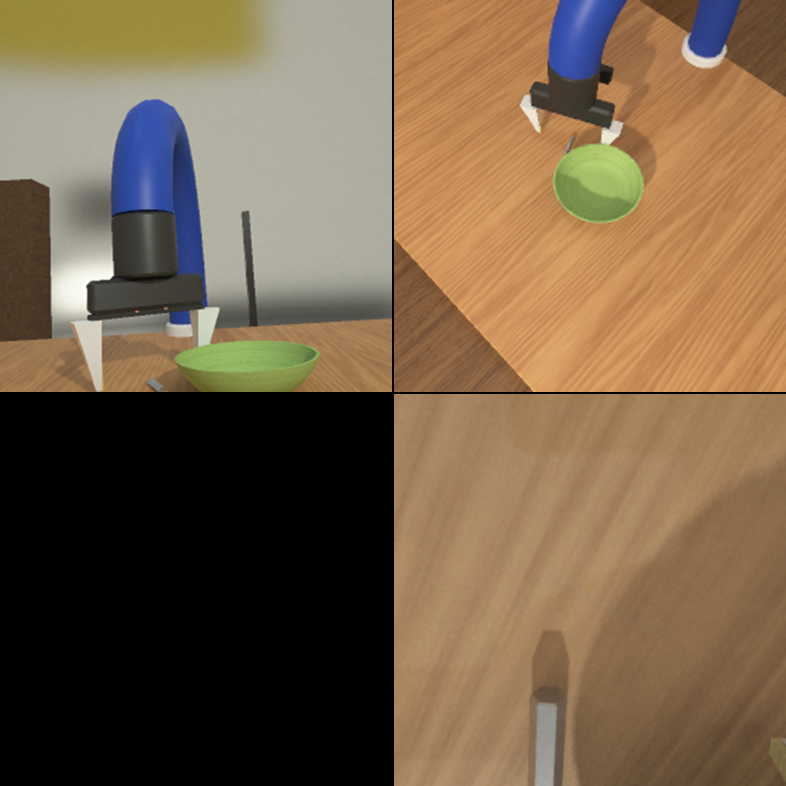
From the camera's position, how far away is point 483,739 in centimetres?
11.6

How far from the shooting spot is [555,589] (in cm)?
10.1

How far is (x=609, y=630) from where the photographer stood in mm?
105

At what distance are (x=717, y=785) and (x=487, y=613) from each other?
76mm

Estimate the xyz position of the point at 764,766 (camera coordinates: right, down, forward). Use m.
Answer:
(0.045, 0.046, 0.120)

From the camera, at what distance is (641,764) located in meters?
0.119

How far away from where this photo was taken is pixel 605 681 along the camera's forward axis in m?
0.110

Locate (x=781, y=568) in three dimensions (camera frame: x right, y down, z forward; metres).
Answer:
(0.041, -0.005, 0.100)

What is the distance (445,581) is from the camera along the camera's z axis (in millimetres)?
100

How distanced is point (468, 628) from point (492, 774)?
0.142ft

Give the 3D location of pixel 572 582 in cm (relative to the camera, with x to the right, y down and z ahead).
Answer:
(-0.4, -0.2, 10.0)

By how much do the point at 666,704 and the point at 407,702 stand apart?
2.53 inches

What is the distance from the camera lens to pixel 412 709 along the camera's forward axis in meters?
0.112

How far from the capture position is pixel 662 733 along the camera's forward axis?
116 mm

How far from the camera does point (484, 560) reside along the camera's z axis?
0.322 feet
